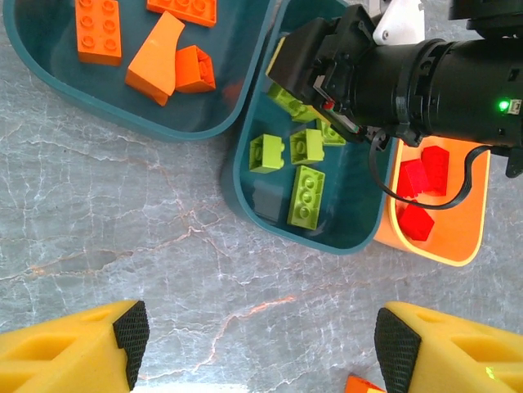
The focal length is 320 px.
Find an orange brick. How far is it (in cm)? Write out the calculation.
Location: (99, 38)
Edge pixels: (77, 34), (119, 31)
Span in the image = √((119 − 77)² + (34 − 31)²) = 42 px
True span ≈ 3.2 cm
Distance = focal length × true span / span in the image = 320 × 3.2 / 42 = 24.4 cm
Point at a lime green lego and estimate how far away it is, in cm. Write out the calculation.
Location: (309, 180)
Edge pixels: (301, 227), (312, 169)
Span in the image = √((312 − 301)² + (227 − 169)²) = 59 px
True span ≈ 6.5 cm
Distance = focal length × true span / span in the image = 320 × 6.5 / 59 = 35.3 cm
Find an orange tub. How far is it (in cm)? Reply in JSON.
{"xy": [453, 245], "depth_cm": 40.8}
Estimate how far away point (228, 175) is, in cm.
27.1
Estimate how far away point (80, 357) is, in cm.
6.0
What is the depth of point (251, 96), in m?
0.264
